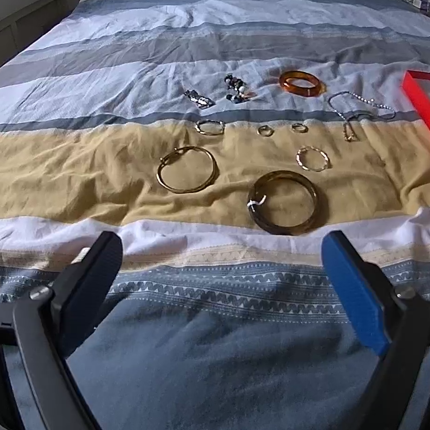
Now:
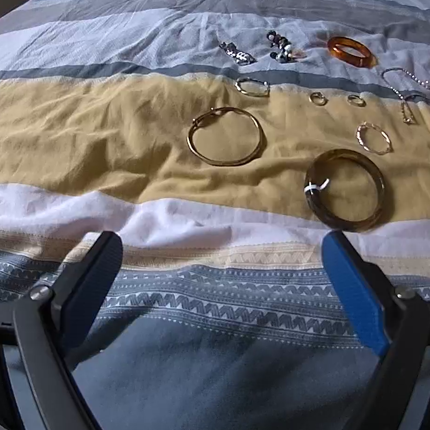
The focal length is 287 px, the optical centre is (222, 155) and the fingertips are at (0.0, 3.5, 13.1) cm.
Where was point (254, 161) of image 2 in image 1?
[208, 187]
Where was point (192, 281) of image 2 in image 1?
[157, 273]
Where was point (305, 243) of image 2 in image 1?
[242, 245]
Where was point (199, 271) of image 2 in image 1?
[163, 269]
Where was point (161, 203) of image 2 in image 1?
[138, 224]
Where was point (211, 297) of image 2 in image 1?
[168, 282]
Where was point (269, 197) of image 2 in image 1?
[219, 213]
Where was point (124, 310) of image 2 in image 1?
[109, 296]
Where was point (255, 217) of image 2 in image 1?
[207, 228]
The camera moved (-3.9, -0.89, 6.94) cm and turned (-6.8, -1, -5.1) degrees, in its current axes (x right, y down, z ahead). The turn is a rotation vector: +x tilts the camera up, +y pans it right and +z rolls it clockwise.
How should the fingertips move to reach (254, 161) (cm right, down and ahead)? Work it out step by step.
Same point in image 1: (208, 187)
Lens distortion: small
Corrected for the turn = (208, 187) rotated by (6.8, 1, 5.1) degrees = (212, 152)
Shift in x = 212 - 254 = -42 px
Pixels from centre = 212 - 222 = -10 px
Depth = (focal length × move right - pixels from centre × move ahead) / shift = (287 × (-3.9) - (-10) × 6.94) / (-42) = (-1119.3 - (-69.4)) / (-42) = -1049.9 / (-42) = 25.0 cm
Right of the camera = (x - centre x) × depth / focal length = (254 - 222) × 25.0 / 287 = 2.8 cm
Down from the camera = (y - centre y) × depth / focal length = (161 - 155) × 25.0 / 287 = 0.5 cm
Offset = (right, down, depth) - fingertips = (2.8, 0.5, 25.0) - (0.0, 3.5, 13.1) = (2.8, -3.0, 11.9) cm
Between the fingers? no
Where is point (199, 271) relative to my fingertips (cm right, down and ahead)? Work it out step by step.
Same point in image 1: (163, 269)
Lens distortion: large, but it has little effect on this depth
Corrected for the turn = (163, 269) rotated by (6.8, 1, 5.1) degrees = (162, 226)
Shift in y = 226 - 271 = -45 px
Pixels from centre = 226 - 155 = 71 px
Depth = (focal length × move down - pixels from centre × move ahead) / shift = (287 × (-0.89) - 71 × 6.94) / (-45) = (-255.43 - 492.74) / (-45) = -748.17 / (-45) = 16.6 cm
Right of the camera ≈ -1.4 cm
Down from the camera ≈ 7.2 cm
Offset = (right, down, depth) - fingertips = (-1.4, 7.2, 16.6) - (0.0, 3.5, 13.1) = (-1.4, 3.7, 3.5) cm
Between the fingers? no
